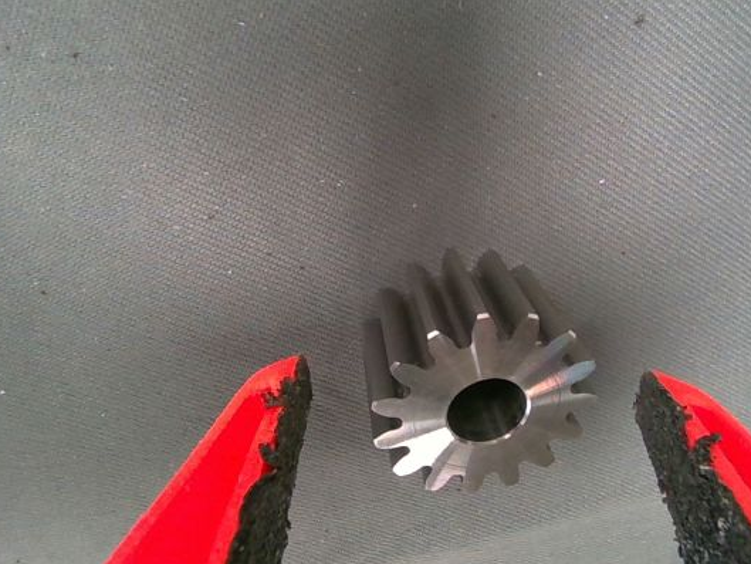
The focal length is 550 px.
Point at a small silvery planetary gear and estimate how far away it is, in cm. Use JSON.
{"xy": [476, 364], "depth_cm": 9.2}
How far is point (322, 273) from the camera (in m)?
0.11
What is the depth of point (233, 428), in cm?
7.6
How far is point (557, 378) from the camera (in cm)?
9.6
